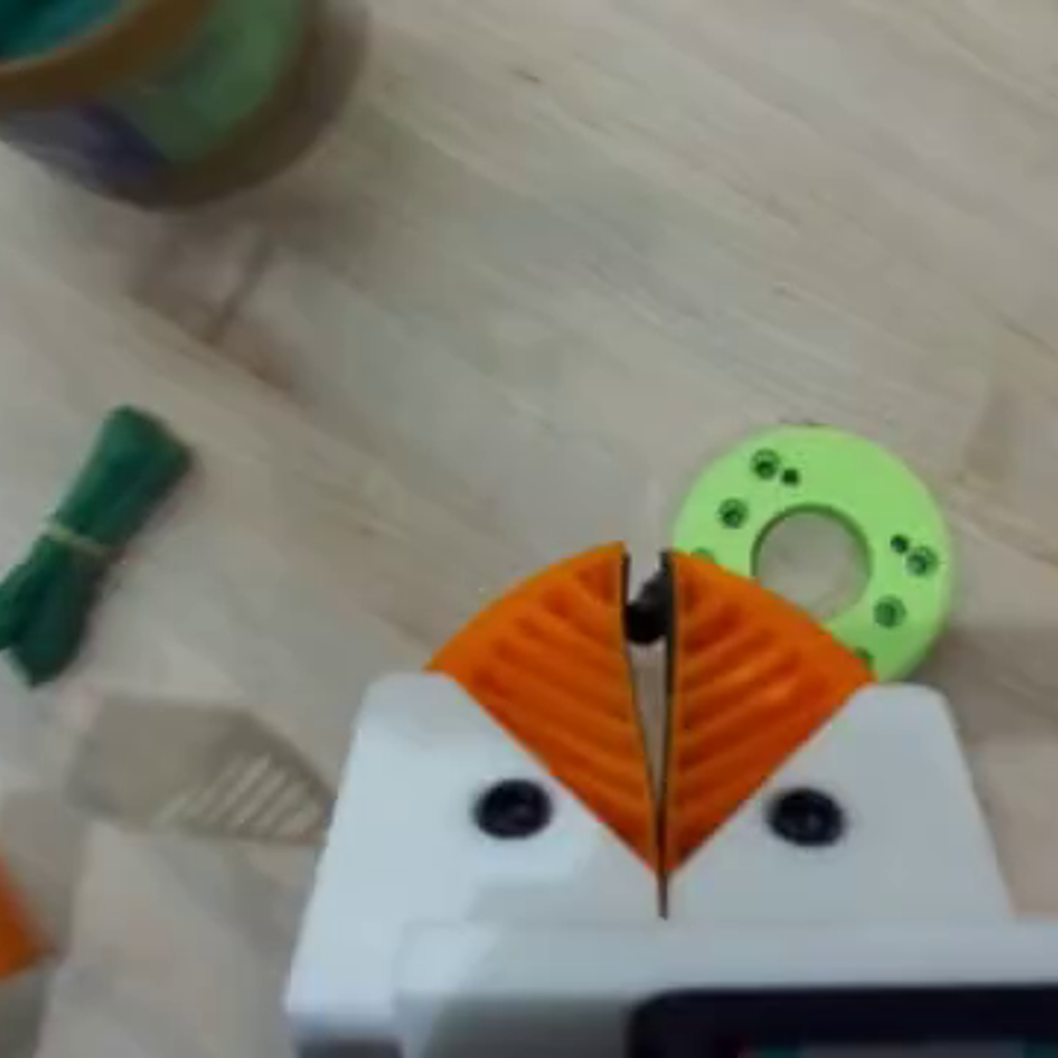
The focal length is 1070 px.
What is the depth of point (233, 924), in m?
0.362
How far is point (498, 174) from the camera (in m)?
0.388
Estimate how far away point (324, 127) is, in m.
0.395
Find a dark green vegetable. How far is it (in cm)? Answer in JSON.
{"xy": [77, 545], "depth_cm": 36.1}
